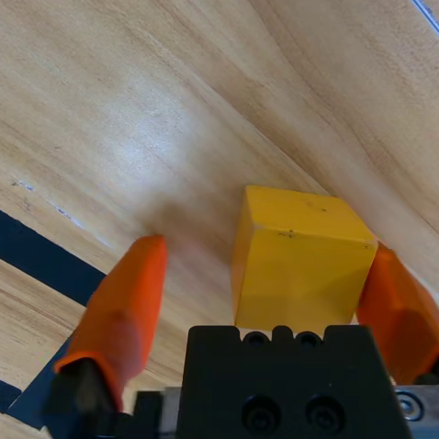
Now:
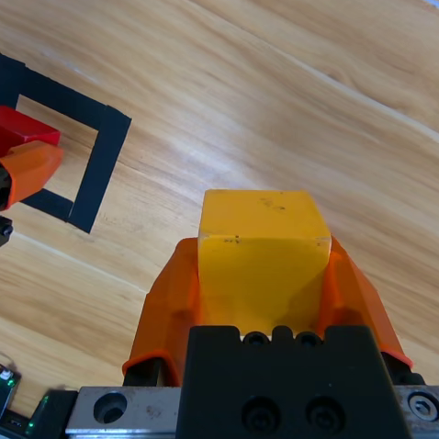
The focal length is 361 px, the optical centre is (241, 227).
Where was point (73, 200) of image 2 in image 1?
[22, 388]
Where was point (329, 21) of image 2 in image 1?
out of view
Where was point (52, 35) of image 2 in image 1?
[41, 158]
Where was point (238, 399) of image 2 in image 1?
on the gripper
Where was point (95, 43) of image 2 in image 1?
[119, 190]
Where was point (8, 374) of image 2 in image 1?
out of view
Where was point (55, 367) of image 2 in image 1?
out of view
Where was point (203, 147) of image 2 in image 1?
hidden
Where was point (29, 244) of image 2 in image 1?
out of view
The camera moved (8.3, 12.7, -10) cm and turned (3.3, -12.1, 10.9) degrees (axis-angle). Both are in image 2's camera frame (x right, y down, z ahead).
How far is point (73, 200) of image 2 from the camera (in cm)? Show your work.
Match in image 1: (22, 388)
Lens distortion: small
With the camera's turn undone = (22, 388) rotated by (-3.3, 12.1, -10.9) degrees = (143, 428)
Parallax in y = 428 - 200 = 228 px
Pixels from centre = 428 - 227 = 201 px
Depth = (focal length * move down - pixels from centre * move ahead) / parallax = (361 * 12.7 - 201 * (-10)) / 228 = (4584.7 - (-2010)) / 228 = 6594.7 / 228 = 28.9 cm
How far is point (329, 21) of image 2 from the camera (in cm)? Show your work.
Match in image 1: out of view, so can't triangulate
Estimated depth ≈ 23.4 cm
